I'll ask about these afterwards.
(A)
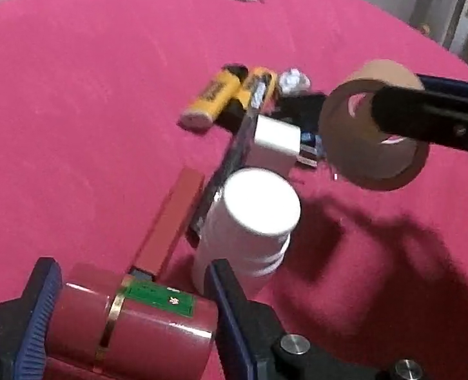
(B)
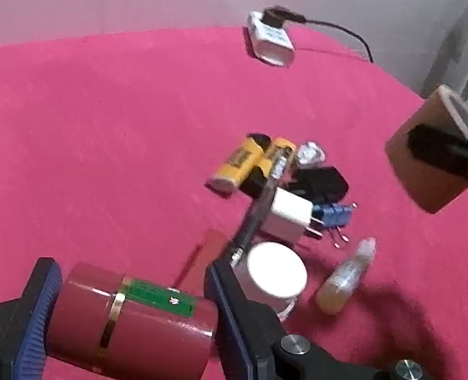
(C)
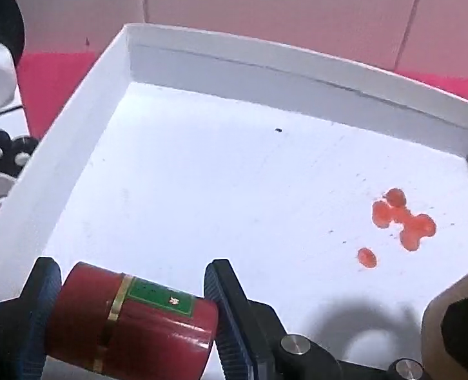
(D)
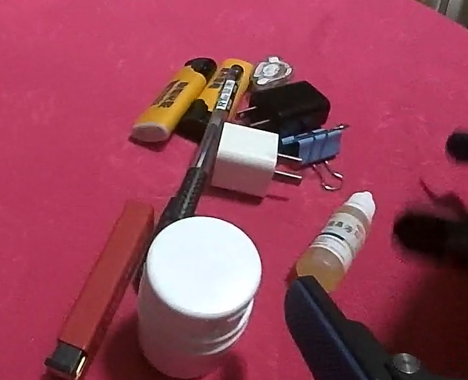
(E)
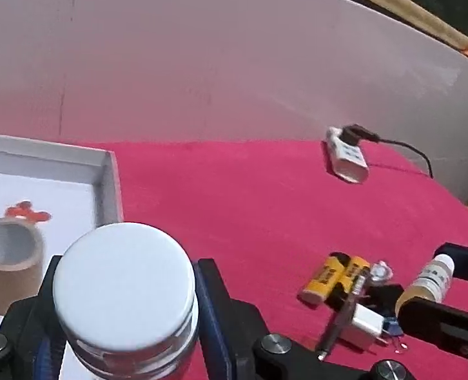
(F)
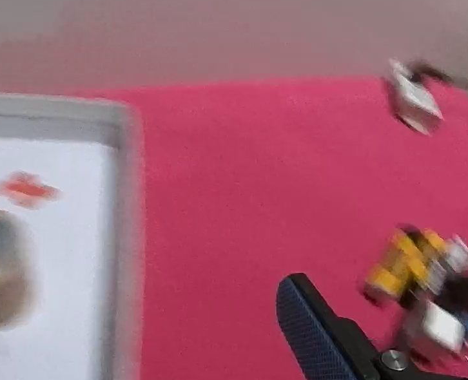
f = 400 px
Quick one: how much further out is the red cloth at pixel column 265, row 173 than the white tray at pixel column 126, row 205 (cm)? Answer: 10.1 cm
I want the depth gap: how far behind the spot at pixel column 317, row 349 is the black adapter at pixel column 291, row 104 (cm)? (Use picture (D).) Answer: 12.5 cm
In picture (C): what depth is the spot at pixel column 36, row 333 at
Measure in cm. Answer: 7.9 cm
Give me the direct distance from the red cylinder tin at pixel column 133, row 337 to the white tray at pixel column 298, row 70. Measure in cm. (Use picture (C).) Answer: 17.6 cm
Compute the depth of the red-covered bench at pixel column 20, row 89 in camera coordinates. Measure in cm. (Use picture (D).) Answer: 22.8 cm
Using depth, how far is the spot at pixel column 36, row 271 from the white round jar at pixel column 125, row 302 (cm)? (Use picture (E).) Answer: 18.0 cm
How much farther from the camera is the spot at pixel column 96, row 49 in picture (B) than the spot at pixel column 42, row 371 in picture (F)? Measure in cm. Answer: 24.0 cm
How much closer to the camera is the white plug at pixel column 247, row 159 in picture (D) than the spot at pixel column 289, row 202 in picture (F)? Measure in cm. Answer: 13.2 cm
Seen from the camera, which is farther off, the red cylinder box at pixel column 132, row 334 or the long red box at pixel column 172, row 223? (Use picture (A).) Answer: the long red box
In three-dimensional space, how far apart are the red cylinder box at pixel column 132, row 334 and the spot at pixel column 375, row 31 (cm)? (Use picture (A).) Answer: 51.2 cm
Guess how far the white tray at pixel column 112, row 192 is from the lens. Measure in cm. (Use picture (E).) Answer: 33.2 cm
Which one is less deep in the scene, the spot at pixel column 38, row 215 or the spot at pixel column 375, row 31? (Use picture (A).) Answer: the spot at pixel column 38, row 215
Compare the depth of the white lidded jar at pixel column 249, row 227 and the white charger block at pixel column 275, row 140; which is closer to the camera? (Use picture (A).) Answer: the white lidded jar
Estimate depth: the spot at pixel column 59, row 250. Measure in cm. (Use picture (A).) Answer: 17.4 cm
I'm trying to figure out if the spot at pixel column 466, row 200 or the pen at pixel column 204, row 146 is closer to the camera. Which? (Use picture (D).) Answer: the pen at pixel column 204, row 146
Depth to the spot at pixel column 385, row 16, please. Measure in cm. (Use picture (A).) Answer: 54.6 cm
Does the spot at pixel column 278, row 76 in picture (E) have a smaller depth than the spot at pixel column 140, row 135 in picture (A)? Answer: no
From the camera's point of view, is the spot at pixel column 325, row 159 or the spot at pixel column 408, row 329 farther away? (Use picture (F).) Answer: the spot at pixel column 325, row 159
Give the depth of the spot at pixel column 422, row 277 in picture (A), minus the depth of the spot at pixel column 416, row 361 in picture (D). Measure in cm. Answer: 14.1 cm
